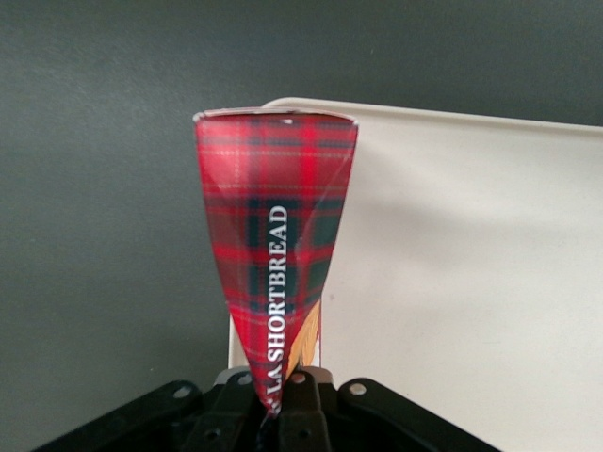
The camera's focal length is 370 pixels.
**Question:** Depth to the spot at x=94, y=164, please.
**Answer:** about 23.0 cm

**Question:** Determine whether the box @ x=276, y=236 or the pale cream tray @ x=470, y=282 is closer to the camera.
**Answer:** the box

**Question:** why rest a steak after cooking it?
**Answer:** Resting helps the meat hold on to its juices when you cut it.

**Question:** What's the camera's distance to the spot at x=551, y=392?
**Answer:** about 28.6 cm

**Question:** Is the spot at x=4, y=173 at a shallower depth than the spot at x=572, y=300? Return a boolean.
**Answer:** true

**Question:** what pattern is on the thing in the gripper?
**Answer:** Red and dark green tartan plaid

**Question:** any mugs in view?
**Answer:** No, no mugs

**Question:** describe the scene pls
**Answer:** A black gripper at the bottom of the view is at a packet with shortbread lettering on it. Behind it, a pale cream tray or bin fills much of the right side. The surface around it is plain dark grey.

